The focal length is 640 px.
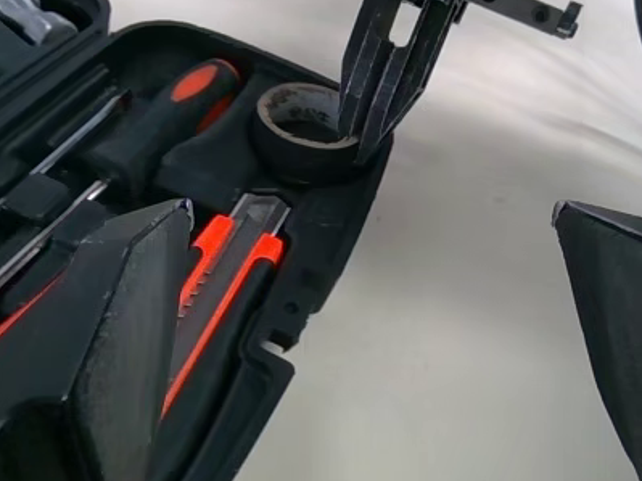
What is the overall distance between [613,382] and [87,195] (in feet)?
0.630

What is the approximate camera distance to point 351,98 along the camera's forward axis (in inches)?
9.45

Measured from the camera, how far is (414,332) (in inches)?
9.29

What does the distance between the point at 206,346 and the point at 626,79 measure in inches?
11.82

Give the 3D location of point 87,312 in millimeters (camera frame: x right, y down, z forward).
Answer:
(-25, 8, 68)

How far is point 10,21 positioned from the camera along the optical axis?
271mm

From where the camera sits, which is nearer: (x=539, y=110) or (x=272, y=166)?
(x=272, y=166)

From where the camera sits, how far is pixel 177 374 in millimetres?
198

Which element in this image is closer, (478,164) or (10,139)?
(10,139)

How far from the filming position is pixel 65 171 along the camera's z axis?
0.240m

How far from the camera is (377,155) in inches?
10.24

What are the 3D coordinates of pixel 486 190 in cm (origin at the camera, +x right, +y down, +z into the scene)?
(7.5, -2.3, 28.8)

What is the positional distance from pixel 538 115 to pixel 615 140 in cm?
4.3

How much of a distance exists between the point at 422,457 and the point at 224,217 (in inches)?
4.20

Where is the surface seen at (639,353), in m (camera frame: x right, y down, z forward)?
(0.039, 0.014, 0.079)

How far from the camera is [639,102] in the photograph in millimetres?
355

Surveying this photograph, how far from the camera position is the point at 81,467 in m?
0.064

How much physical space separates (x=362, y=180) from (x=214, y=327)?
0.289 ft

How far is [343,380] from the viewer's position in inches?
8.65

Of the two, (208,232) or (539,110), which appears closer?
(208,232)

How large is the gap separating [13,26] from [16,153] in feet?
0.254
